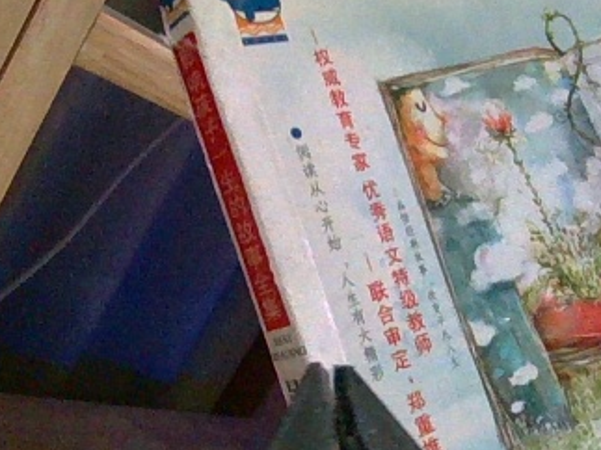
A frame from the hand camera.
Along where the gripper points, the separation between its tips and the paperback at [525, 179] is 5 cm.
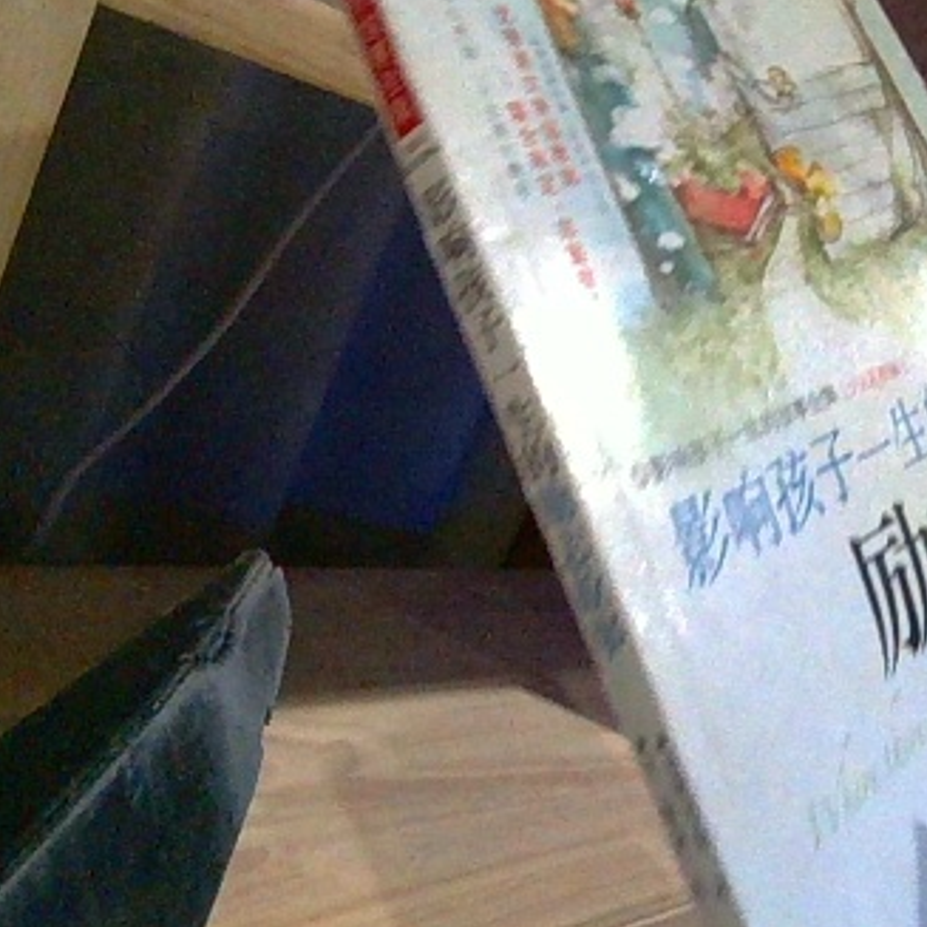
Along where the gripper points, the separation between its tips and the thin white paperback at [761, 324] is 9 cm.
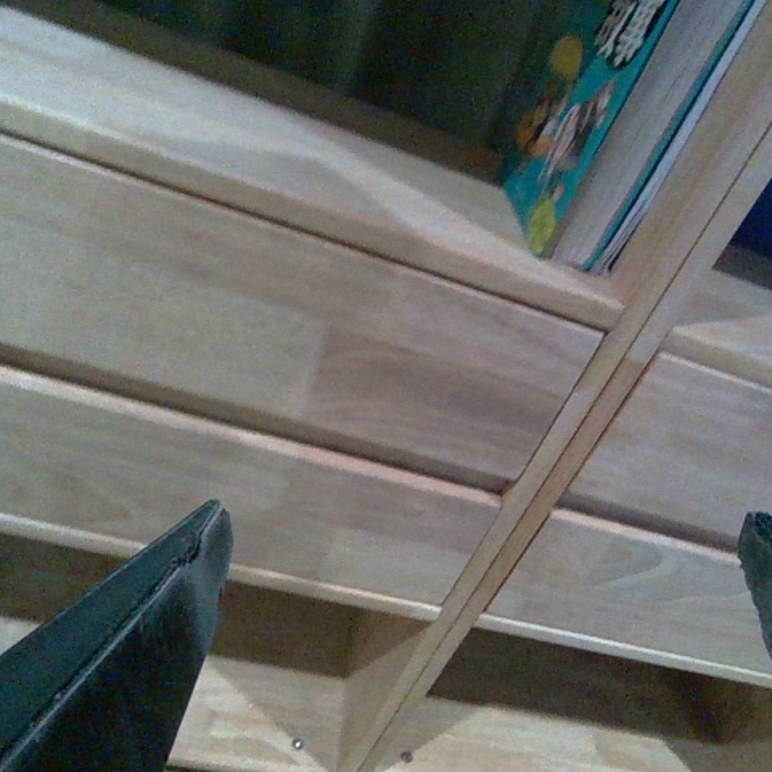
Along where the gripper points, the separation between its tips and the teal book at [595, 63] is 37 cm.
